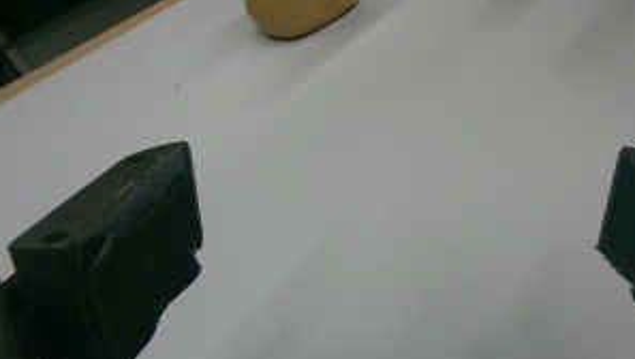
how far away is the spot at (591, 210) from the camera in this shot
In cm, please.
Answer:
16.2 cm
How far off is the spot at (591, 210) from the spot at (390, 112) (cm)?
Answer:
11.1 cm
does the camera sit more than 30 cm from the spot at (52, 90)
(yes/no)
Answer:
yes
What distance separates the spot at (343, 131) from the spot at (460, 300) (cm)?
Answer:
11.5 cm
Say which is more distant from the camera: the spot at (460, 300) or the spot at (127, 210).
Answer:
the spot at (460, 300)
